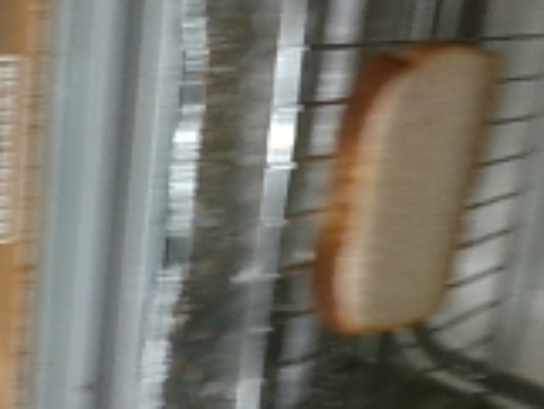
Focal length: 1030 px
What depth does the camera see the spot at pixel (5, 140) at?
A) 4.0 inches B) 7.1 inches C) 12.4 inches
=> C) 12.4 inches
The spot at pixel (346, 15) is how far from the spot at pixel (119, 18)?
A) 0.6 inches B) 2.5 inches C) 1.2 inches D) 4.9 inches
=> D) 4.9 inches
Say how far the spot at pixel (82, 228) is from the spot at pixel (1, 204).
A) 3.8 inches B) 2.6 inches C) 1.8 inches D) 1.2 inches
=> D) 1.2 inches
does the spot at pixel (346, 15) exceed 28 inches in distance from the camera
A) Yes B) No
=> B) No
What distance separates the spot at pixel (228, 241) from the spot at pixel (170, 214)?
A) 1.6 inches B) 2.9 inches C) 5.4 inches
=> B) 2.9 inches
How far does the camera sit from the spot at pixel (170, 214)?
A) 13.5 inches B) 7.8 inches C) 4.5 inches D) 23.5 inches
=> A) 13.5 inches
